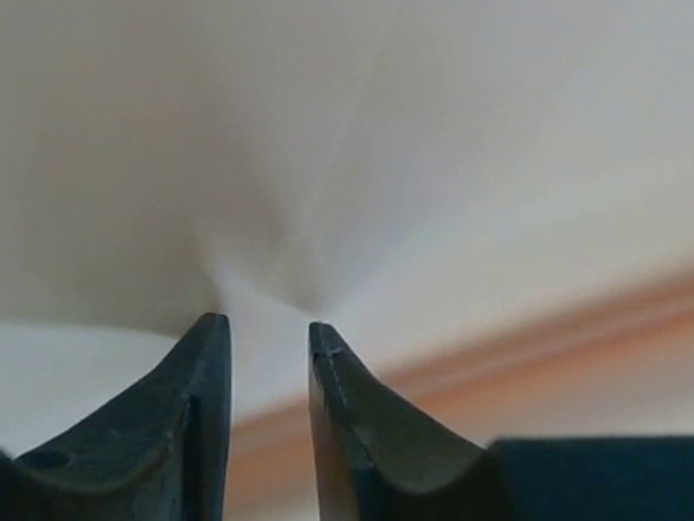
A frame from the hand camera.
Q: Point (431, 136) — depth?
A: ~5.8 inches.
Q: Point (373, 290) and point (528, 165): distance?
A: ~1.8 inches.
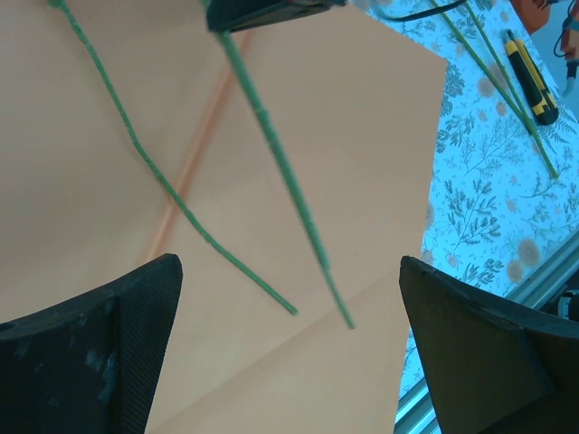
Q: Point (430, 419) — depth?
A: ~14.8 inches.
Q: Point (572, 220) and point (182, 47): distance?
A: ~22.9 inches.
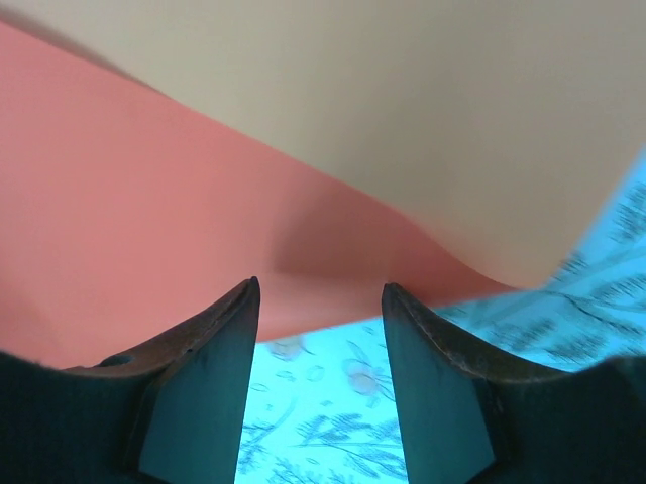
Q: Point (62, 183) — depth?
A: ~7.2 inches.
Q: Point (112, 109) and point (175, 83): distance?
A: ~1.3 inches.
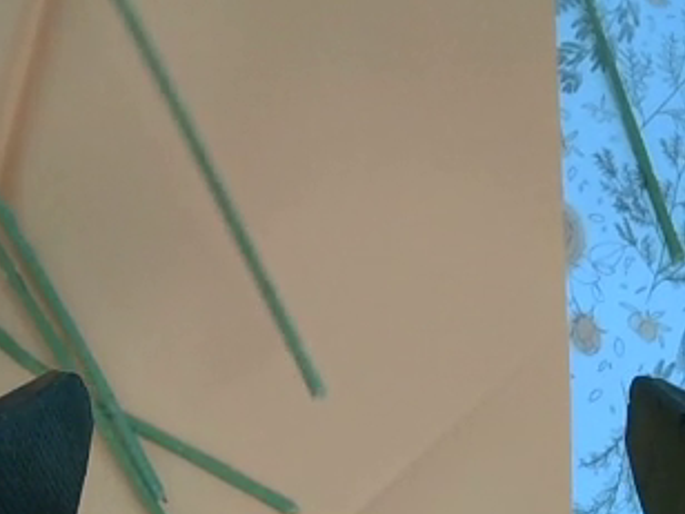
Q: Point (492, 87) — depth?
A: ~18.7 inches.
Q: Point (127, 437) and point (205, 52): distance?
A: ~7.5 inches.
